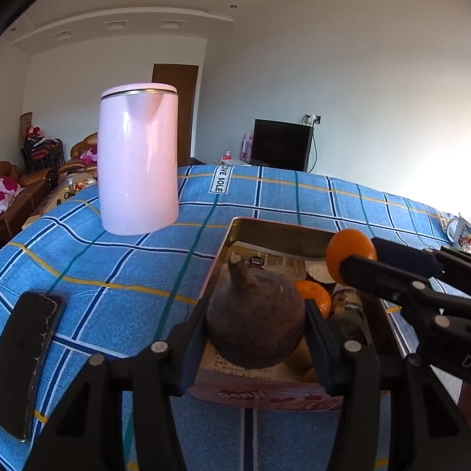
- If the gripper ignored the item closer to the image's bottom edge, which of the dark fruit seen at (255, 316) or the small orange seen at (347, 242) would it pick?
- the small orange
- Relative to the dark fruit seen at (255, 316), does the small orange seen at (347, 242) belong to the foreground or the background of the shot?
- the background
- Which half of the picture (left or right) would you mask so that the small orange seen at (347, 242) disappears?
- right
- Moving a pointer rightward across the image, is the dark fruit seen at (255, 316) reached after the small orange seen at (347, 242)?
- no
